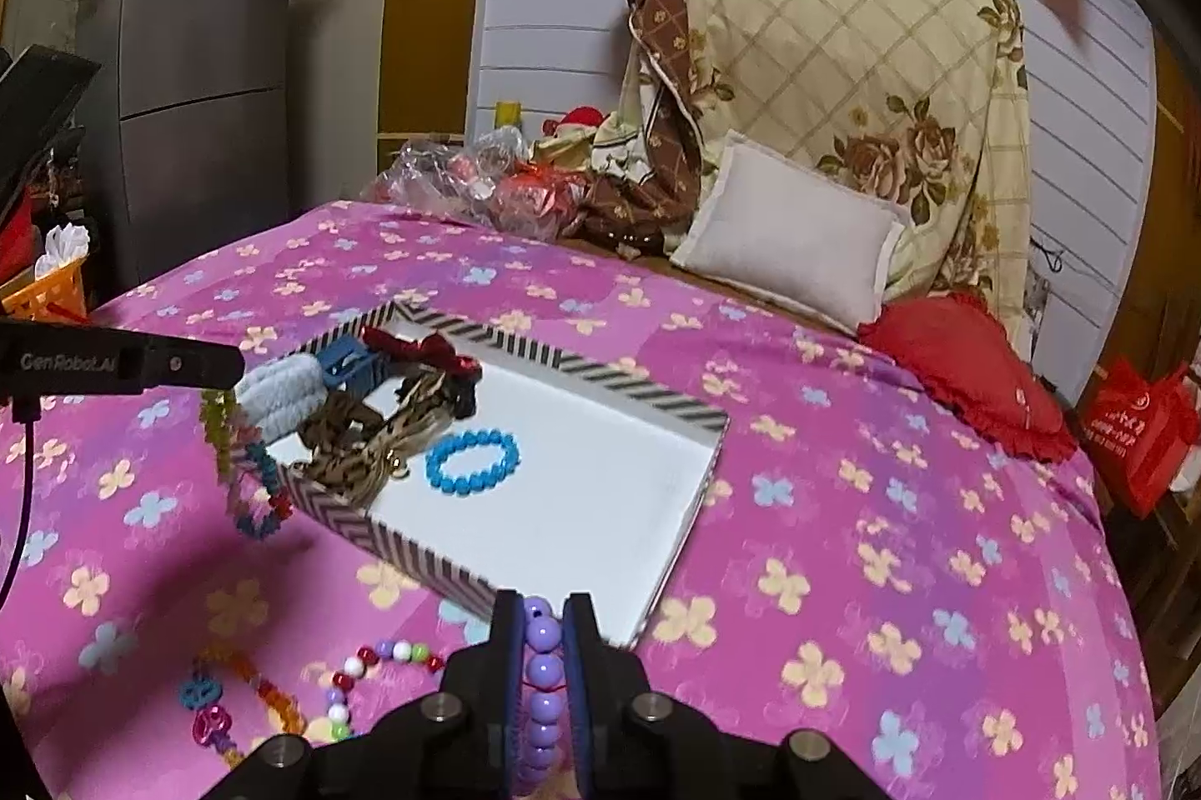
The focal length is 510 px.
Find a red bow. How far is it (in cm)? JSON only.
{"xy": [434, 350], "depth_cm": 38.8}
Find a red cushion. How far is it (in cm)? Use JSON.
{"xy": [957, 350], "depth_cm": 55.4}
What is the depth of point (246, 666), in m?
0.215
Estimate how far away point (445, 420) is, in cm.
37.6
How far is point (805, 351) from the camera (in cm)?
51.4
